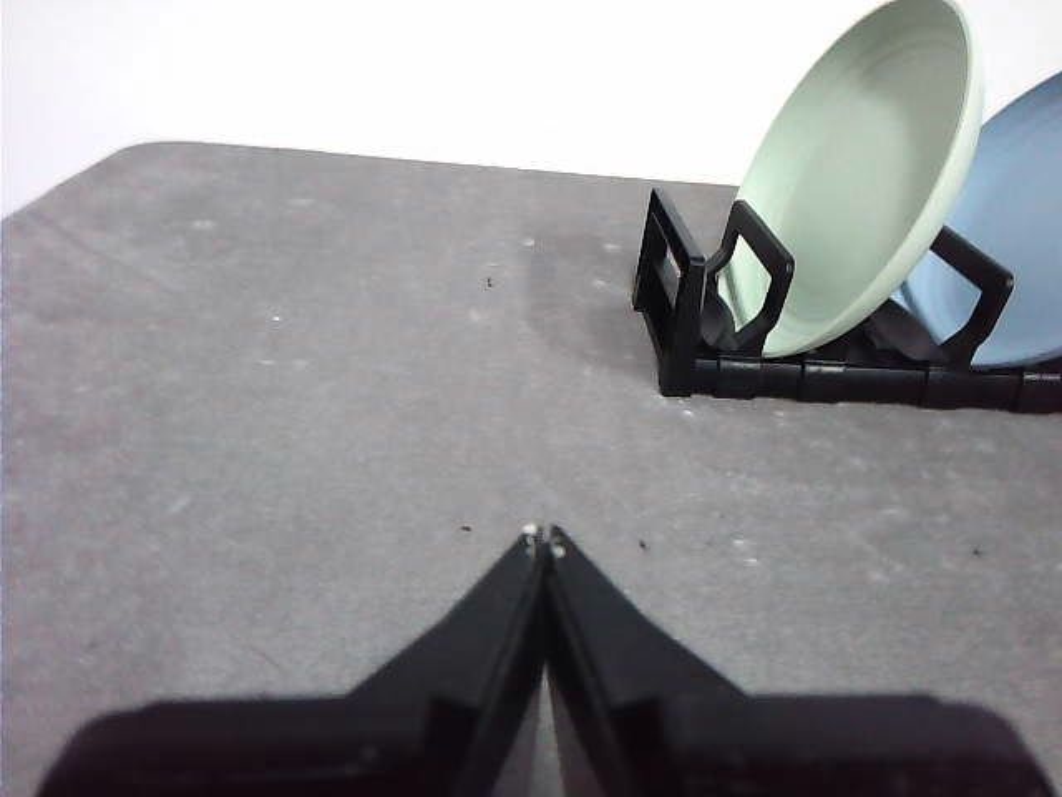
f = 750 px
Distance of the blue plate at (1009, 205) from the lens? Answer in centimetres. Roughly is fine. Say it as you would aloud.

Forty-seven centimetres

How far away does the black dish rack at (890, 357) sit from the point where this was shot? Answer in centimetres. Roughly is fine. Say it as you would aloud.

Forty-four centimetres

